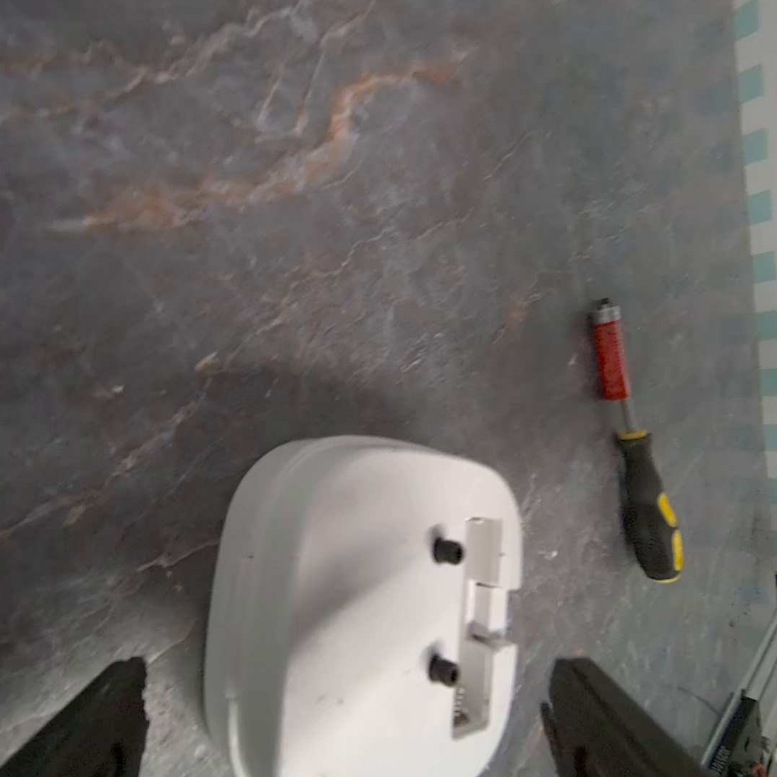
Could you work out how far sideways the hand has to go to line up with the screwdriver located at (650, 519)? Measure in cm. Just the number. Count right as positive. -> 17.6
How far forward, along the gripper's axis, is the screwdriver from the tips of the jaws? Measure in cm. Just the number. -> 16.0
